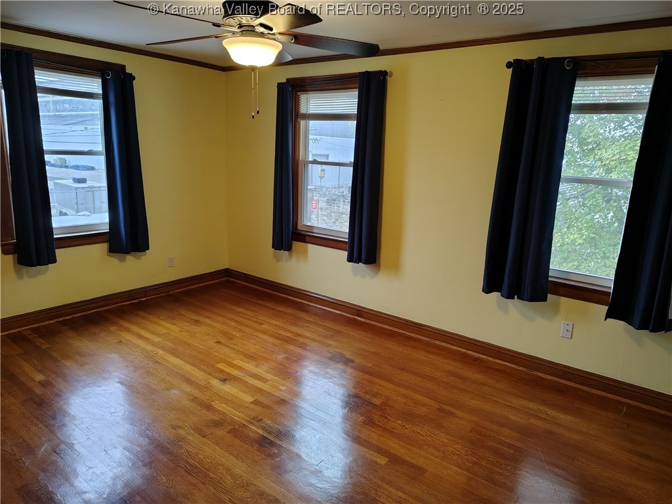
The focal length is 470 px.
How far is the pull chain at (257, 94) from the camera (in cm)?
233.2
